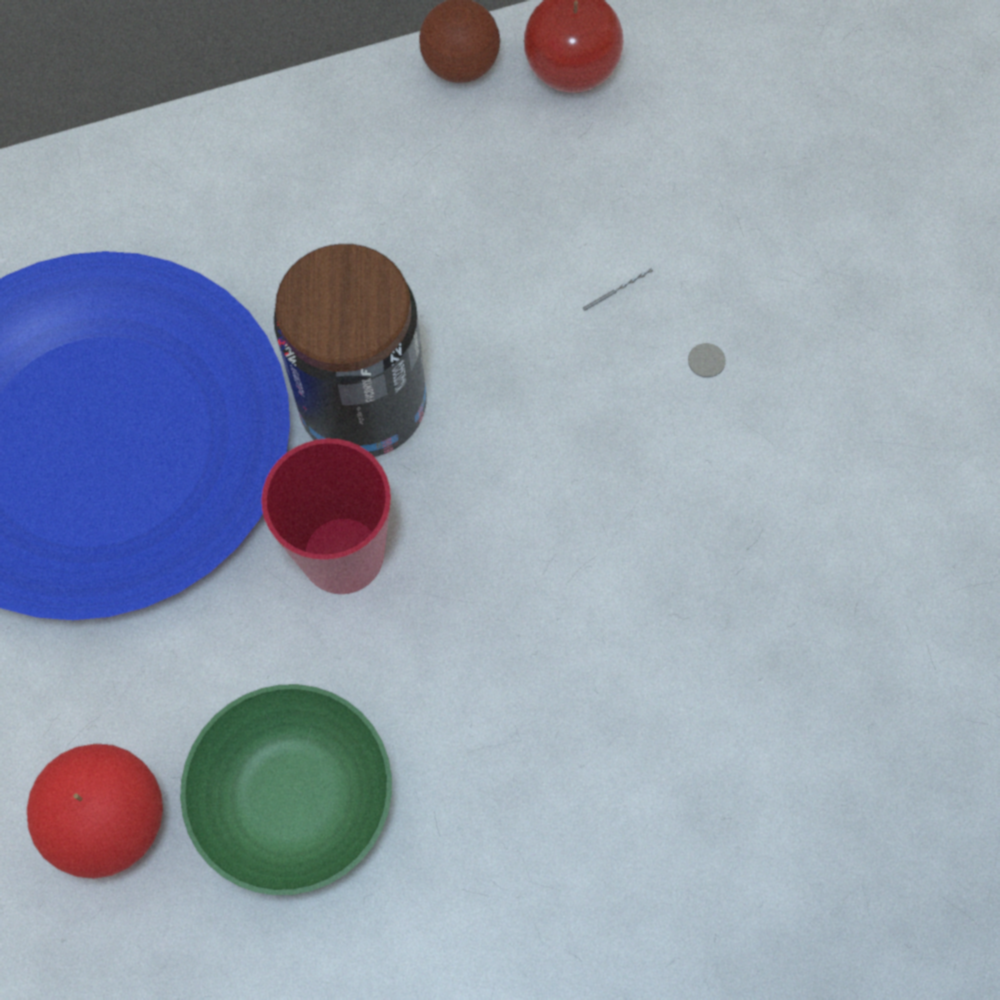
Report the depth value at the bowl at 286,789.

Looks like 98.0 cm.

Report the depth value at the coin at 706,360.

Looks like 108.1 cm.

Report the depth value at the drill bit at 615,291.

Looks like 110.0 cm.

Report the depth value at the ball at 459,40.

Looks like 111.3 cm.

